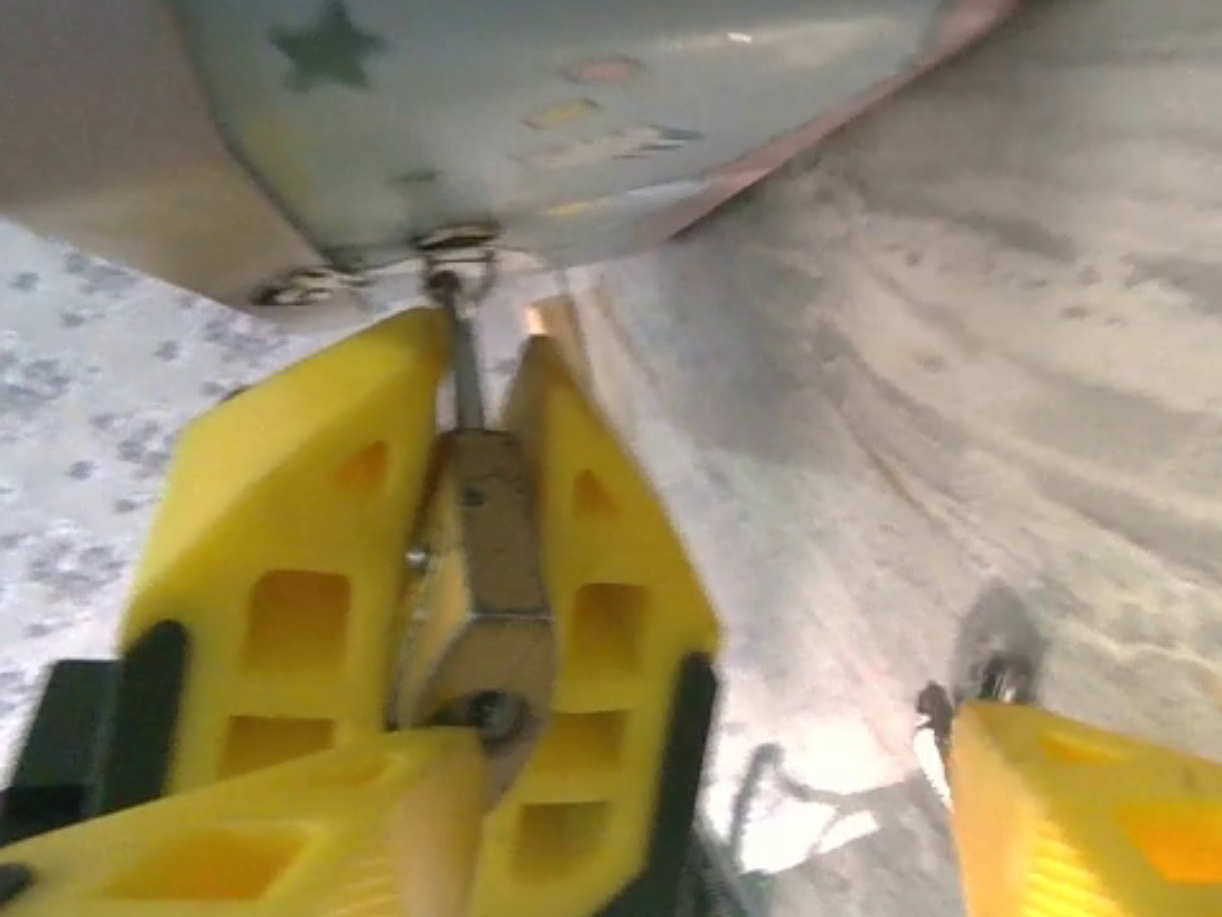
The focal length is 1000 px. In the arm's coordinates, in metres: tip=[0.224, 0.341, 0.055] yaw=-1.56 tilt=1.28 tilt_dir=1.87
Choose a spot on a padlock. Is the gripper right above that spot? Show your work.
Padlock: at (487, 564)
Where the gripper would land: (1071, 643)
Offset right in the image ≈ -0.014 m
Offset up in the image ≈ 0.019 m
Image right, in the arm's axes = (cos(yaw), sin(yaw)) = (cos(-1.56), sin(-1.56)) = (0.011, -1.000)
Image up, in the arm's axes = (-sin(yaw), cos(yaw)) = (1.000, 0.011)
Move = offset right × image right + offset up × image up = -0.014 × (0.011, -1.000) + 0.019 × (1.000, 0.011) = (0.019, 0.014) m
Goal = tip + move = (0.224, 0.341) + (0.019, 0.014) = (0.243, 0.355) m
Length of the move = √(0.019² + 0.014²) = 0.024 m
Lined up (within 0.02 m)? 0.024 ≥ 0.02, so no
